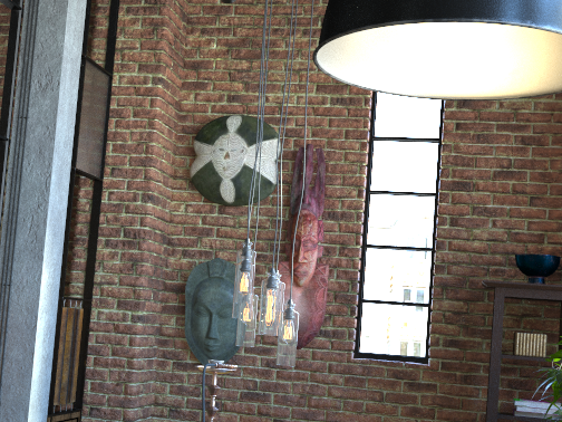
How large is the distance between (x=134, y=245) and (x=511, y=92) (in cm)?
359

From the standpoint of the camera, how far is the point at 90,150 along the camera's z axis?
5274mm

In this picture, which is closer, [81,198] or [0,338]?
[0,338]

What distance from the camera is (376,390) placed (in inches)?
212

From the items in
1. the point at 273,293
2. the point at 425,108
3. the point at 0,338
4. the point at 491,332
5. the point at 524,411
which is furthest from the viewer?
the point at 425,108

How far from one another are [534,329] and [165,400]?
2.08m

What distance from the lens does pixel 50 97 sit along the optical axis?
4.29 m

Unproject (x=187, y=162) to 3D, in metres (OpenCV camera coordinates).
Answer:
(-0.55, -0.28, 5.74)

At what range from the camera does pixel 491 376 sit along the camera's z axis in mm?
4930

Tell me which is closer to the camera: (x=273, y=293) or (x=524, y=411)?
(x=273, y=293)

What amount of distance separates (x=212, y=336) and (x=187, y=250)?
1.77 ft

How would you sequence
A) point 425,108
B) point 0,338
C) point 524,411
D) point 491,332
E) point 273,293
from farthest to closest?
point 425,108
point 491,332
point 524,411
point 0,338
point 273,293

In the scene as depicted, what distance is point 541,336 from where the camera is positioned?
16.2 ft

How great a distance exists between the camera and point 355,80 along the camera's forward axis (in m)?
1.99

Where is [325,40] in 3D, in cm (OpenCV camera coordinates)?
(7, -29, 171)

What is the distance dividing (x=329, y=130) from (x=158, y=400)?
5.97ft

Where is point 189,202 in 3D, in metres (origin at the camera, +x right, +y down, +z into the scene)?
(-0.54, -0.05, 5.71)

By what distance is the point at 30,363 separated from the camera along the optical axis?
4.16 meters

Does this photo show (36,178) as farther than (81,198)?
No

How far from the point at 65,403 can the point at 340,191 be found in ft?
6.21

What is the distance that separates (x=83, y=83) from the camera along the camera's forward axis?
16.7 feet

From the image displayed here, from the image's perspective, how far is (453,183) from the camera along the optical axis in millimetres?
5429

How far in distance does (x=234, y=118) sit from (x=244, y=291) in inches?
76.1
